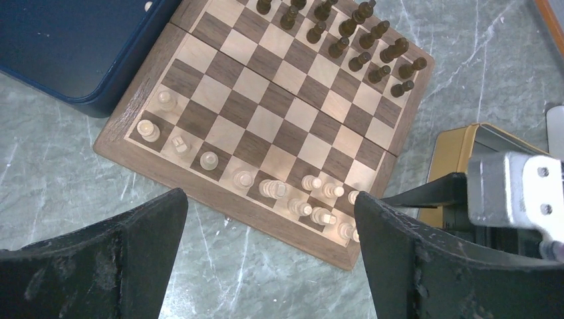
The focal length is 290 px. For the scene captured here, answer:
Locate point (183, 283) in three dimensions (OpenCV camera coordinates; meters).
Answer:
(-0.100, 0.124, 0.291)

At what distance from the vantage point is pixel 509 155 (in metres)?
0.153

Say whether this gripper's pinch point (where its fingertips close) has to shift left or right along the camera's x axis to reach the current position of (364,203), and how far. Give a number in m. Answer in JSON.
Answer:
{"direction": "right", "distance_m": 0.044}

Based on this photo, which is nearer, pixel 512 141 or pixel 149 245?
pixel 149 245

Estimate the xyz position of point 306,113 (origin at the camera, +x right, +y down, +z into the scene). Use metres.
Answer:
(0.027, -0.052, 0.312)

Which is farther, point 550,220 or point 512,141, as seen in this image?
point 512,141

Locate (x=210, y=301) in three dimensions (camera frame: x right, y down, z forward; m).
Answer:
(-0.073, 0.146, 0.297)

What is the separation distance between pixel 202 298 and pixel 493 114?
46.5cm

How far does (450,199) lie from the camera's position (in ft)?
0.714

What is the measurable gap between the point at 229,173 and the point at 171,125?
0.235 feet

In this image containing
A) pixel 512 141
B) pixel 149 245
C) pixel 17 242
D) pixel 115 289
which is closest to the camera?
pixel 115 289

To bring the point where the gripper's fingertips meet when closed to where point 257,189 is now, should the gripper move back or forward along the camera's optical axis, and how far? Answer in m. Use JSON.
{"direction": "forward", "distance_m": 0.143}

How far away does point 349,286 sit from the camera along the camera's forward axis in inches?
13.38

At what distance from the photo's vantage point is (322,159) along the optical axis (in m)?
0.314

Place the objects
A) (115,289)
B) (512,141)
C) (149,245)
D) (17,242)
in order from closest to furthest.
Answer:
(115,289), (149,245), (17,242), (512,141)

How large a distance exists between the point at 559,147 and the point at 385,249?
1.675 feet

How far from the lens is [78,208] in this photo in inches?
10.64

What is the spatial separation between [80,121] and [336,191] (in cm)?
26.5

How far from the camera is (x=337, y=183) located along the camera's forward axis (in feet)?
1.041

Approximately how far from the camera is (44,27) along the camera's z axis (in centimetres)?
27.1

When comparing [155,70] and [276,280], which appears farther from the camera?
[276,280]

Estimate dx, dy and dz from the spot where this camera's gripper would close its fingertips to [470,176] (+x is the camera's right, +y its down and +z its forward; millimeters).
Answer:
(118, -8, 20)

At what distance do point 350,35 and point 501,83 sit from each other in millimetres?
274

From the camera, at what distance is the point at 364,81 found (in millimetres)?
335

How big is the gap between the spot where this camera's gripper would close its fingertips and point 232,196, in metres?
0.144

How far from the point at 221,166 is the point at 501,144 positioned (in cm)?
37.3

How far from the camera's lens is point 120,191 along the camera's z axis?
28.1 centimetres
